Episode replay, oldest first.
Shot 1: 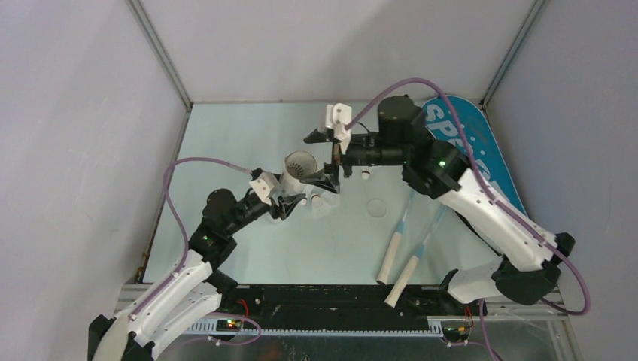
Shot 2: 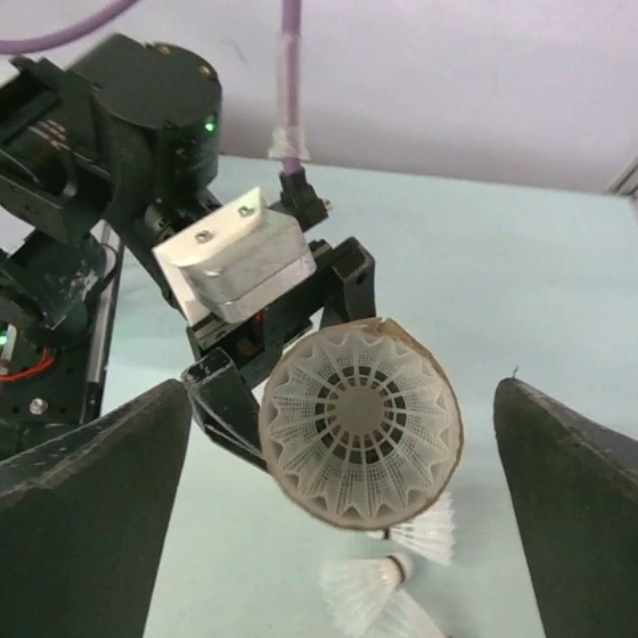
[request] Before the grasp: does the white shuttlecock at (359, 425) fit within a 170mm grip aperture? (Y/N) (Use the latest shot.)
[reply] Y
